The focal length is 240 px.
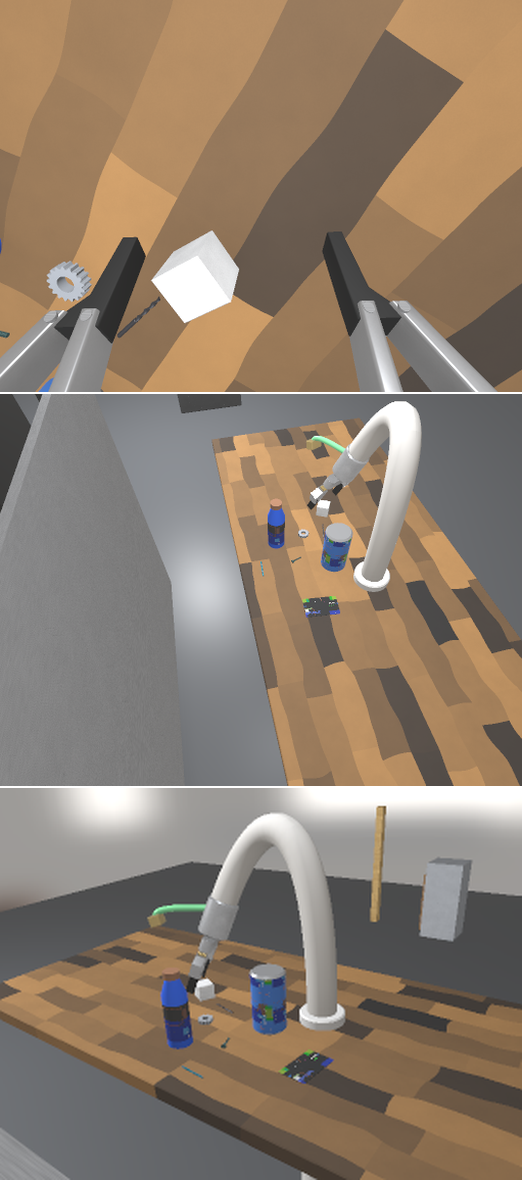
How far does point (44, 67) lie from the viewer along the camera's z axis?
0.142 metres

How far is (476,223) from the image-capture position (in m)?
0.155

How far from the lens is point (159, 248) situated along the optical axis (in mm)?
176

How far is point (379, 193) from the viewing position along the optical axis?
153 millimetres

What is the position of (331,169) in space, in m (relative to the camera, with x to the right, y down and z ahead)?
(0.043, -0.017, 0.151)

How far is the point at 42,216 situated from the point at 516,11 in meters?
0.312

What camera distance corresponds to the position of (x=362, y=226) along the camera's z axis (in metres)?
0.161

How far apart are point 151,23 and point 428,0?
5.80 inches

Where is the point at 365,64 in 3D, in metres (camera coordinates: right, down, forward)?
(0.057, -0.072, 0.132)

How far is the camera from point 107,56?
0.138 m

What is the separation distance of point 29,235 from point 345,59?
253 millimetres

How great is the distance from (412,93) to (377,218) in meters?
0.075

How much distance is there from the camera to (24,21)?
134 mm

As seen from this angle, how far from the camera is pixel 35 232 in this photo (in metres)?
0.179

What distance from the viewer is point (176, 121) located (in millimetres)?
147

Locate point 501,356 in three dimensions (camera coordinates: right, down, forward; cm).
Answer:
(16.7, 11.1, 18.4)

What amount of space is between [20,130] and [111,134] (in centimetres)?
6.5
